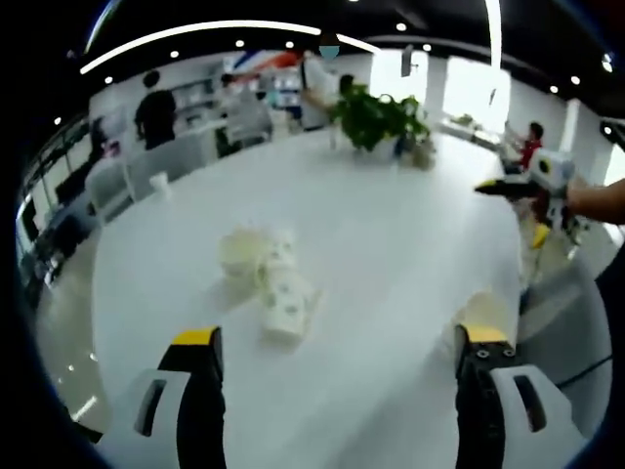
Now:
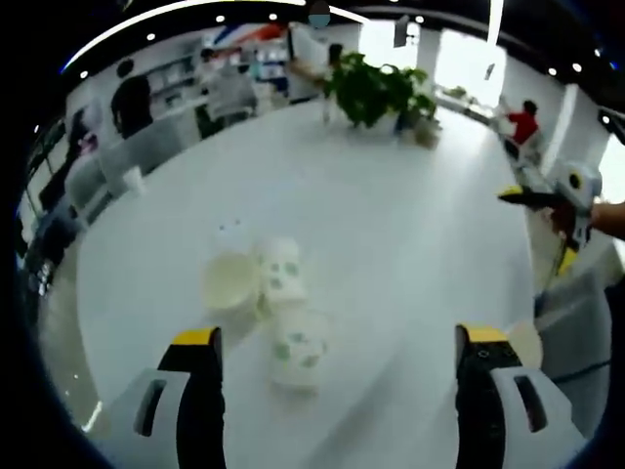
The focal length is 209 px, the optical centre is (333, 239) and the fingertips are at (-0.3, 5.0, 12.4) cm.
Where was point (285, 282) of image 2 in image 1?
[283, 257]
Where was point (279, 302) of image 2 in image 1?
[277, 270]
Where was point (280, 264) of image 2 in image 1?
[281, 244]
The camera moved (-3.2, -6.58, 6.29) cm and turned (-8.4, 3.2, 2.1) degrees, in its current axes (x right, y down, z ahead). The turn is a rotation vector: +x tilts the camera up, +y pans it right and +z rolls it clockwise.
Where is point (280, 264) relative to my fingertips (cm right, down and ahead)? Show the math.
Same point in image 1: (281, 244)
Lens distortion: small
Without the rotation = (281, 244) rotated by (8.4, -3.2, -2.1) degrees = (268, 215)
Shift in y = 215 - 264 = -49 px
Pixels from centre = 215 - 239 = -24 px
Depth = (focal length * move down - pixels from centre * move ahead) / shift = (209 * (-6.58) - (-24) * 6.29) / (-49) = (-1375.22 - (-150.96)) / (-49) = -1224.26 / (-49) = 25.0 cm
Right of the camera ~ -6.6 cm
Down from the camera ~ 3.0 cm
Offset = (right, down, depth) - fingertips = (-6.6, 3.0, 25.0) - (-0.3, 5.0, 12.4) = (-6.3, -2.0, 12.6) cm
Between the fingers? no
